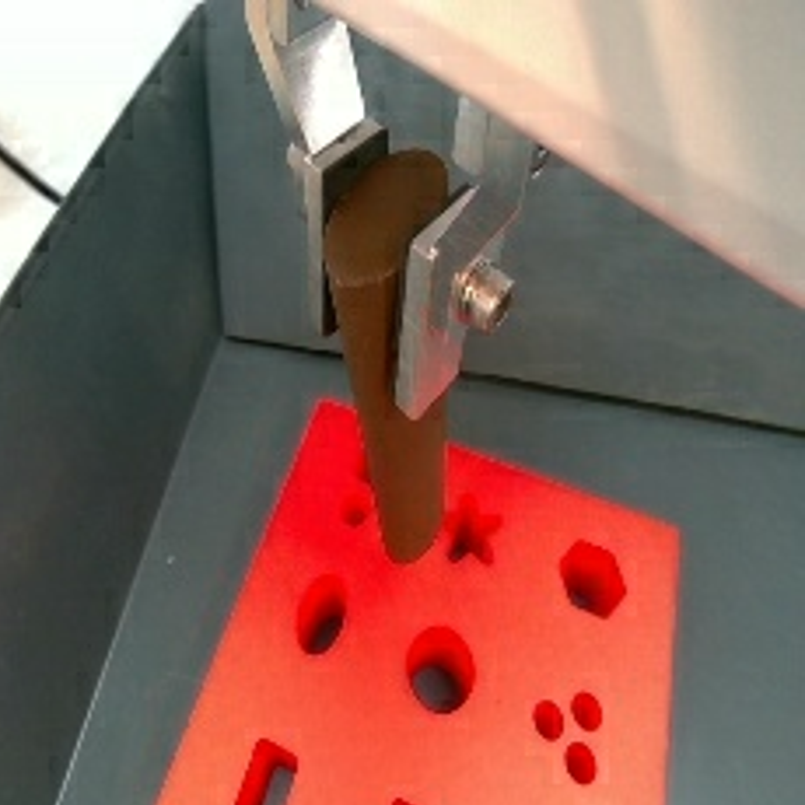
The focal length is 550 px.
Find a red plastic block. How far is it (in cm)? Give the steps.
Location: (484, 715)
Endpoints: (227, 641), (663, 792)
Size in the image = sqrt((663 - 227)^2 + (792 - 641)^2) = 461 px
True size: about 22.7 cm
Distance from the camera = focal length * true size / size in the image = 550 * 22.7 / 461 = 27.1 cm
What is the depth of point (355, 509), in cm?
34.9
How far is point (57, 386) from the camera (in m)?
0.329
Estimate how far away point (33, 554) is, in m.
0.315
